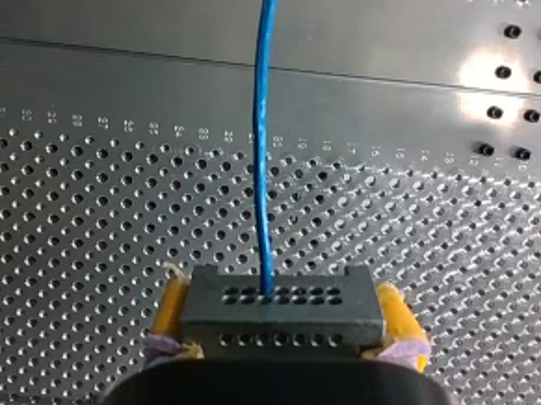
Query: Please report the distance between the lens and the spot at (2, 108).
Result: 44.7 cm.
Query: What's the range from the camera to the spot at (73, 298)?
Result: 49.3 cm.
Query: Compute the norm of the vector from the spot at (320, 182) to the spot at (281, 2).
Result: 14.2 cm.
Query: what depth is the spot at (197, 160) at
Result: 45.7 cm.
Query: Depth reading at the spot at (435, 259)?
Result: 47.8 cm.
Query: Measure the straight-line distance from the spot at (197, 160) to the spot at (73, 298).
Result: 16.8 cm.
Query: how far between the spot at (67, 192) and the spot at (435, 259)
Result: 31.5 cm.
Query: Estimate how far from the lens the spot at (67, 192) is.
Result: 46.5 cm.
